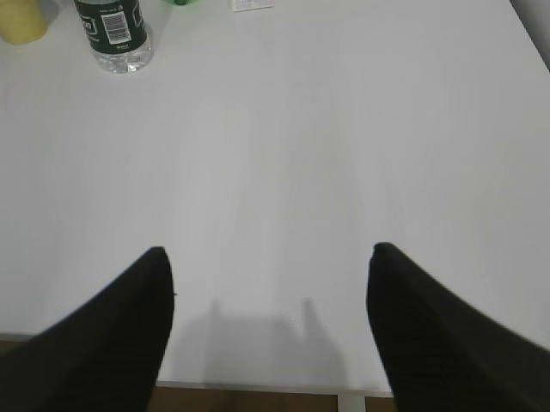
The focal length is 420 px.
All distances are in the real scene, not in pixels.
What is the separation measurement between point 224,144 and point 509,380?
33.7cm

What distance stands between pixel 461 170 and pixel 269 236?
17.5 cm

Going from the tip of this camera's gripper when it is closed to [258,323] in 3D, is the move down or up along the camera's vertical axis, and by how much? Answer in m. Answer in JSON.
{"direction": "down", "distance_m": 0.066}

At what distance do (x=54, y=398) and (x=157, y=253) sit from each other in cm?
5.6

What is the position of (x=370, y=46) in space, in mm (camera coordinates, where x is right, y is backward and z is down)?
(101, -458, -155)

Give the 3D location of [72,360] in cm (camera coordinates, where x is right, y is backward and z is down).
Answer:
(-3.3, -6.8, 2.7)

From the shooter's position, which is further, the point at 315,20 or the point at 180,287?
the point at 315,20

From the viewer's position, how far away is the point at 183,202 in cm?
34.5

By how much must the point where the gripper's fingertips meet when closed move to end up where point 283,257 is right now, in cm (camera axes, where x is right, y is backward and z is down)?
(0.6, -19.6, 2.5)

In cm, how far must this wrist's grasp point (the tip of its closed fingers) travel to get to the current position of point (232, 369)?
17.9

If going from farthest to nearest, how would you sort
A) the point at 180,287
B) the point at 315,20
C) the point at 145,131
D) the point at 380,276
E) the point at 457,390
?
1. the point at 315,20
2. the point at 145,131
3. the point at 180,287
4. the point at 380,276
5. the point at 457,390

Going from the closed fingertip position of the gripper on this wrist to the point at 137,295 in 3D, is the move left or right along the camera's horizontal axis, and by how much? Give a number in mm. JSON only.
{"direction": "left", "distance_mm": 29}

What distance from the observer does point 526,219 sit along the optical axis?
33.5cm

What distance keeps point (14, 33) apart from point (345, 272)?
424 mm

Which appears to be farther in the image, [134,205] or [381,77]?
[381,77]

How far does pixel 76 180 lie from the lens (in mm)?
358

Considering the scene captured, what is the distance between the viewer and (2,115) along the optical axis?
0.401m

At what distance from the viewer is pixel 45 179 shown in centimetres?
35.9

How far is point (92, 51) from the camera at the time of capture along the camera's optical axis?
454 mm

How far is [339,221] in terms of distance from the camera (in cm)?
33.5

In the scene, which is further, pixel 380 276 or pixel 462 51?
pixel 462 51

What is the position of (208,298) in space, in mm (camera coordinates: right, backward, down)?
(-49, -300, 77)

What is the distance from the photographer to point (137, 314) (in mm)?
92

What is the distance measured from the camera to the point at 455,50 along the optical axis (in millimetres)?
453

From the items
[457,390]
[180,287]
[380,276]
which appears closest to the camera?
[457,390]

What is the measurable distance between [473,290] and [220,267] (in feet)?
0.601

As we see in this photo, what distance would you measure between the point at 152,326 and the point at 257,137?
295 mm
